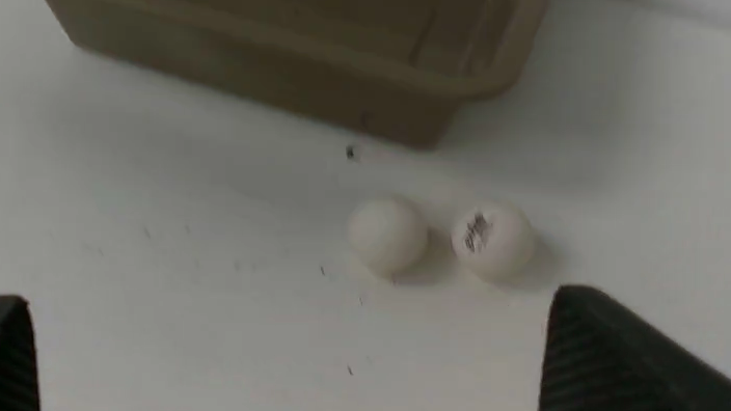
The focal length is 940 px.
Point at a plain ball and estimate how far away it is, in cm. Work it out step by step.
Pixel: (387, 229)
Opposite edges: (369, 200), (406, 268)
Size in pixels = sqrt((406 - 369)**2 + (268 - 200)**2) = 77 px
Actual size ~ 3.8 cm
Distance = focal length * actual size / size in pixels = 940 * 3.8 / 77 = 46.4 cm
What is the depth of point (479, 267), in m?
0.47
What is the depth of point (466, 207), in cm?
52.1
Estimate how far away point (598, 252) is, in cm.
50.2
